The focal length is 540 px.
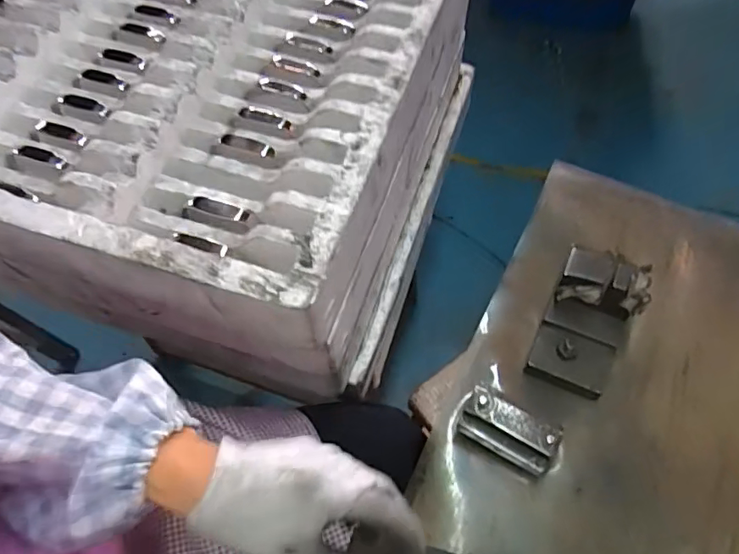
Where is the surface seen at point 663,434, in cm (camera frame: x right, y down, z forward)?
(23.7, 12.7, 43.5)

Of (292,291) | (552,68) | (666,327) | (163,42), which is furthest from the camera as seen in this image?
(552,68)

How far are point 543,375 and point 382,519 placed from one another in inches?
7.68

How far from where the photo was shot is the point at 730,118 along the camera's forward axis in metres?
1.872

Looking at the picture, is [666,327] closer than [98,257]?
No

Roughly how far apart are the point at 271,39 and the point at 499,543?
1.631 feet

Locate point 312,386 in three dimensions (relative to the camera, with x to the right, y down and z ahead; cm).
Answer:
(-6.1, 11.7, 57.6)

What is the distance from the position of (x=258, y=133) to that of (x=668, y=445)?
42.8 centimetres

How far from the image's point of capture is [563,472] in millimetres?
422

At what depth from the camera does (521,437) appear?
0.390m

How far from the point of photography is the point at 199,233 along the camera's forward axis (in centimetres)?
42.5

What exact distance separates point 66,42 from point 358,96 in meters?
0.311

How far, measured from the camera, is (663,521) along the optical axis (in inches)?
15.90

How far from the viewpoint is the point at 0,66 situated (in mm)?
489

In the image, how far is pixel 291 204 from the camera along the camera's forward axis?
1.332ft

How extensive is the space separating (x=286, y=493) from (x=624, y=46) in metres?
1.783

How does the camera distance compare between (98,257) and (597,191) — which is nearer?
(98,257)

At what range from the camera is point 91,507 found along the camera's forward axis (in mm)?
300

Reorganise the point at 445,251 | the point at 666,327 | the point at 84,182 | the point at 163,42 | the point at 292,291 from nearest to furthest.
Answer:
1. the point at 292,291
2. the point at 84,182
3. the point at 666,327
4. the point at 163,42
5. the point at 445,251

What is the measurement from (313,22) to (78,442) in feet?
1.472

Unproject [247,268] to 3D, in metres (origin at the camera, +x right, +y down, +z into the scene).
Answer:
(-0.086, -0.006, 0.377)

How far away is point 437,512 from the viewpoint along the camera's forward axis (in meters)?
0.414

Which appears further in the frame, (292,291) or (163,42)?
(163,42)
